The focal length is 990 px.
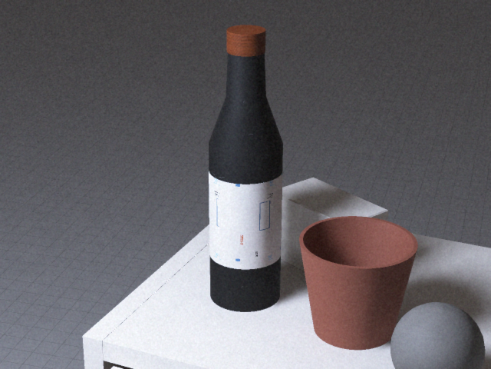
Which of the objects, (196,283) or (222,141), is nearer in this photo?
(222,141)

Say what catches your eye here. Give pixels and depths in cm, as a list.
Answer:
- bottle [245, 183]: 78.0 cm

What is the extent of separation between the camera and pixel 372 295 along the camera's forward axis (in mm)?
744

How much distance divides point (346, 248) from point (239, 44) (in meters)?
0.192

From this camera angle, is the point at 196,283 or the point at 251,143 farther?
the point at 196,283

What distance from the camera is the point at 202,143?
2032mm

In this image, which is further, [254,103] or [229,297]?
[229,297]

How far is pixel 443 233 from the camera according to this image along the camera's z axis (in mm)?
1648

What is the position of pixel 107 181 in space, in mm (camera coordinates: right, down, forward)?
(-257, -5, 1844)

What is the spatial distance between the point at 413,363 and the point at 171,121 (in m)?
1.514

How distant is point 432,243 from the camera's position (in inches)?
37.21

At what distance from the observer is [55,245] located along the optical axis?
5.251ft

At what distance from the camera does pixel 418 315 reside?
699mm

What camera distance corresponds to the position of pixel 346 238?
0.815 meters

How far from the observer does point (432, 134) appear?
2.088m

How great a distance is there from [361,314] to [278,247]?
4.05 inches

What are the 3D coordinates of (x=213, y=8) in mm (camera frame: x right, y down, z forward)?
(-101, -554, 3142)

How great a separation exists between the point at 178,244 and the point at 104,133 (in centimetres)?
55.2
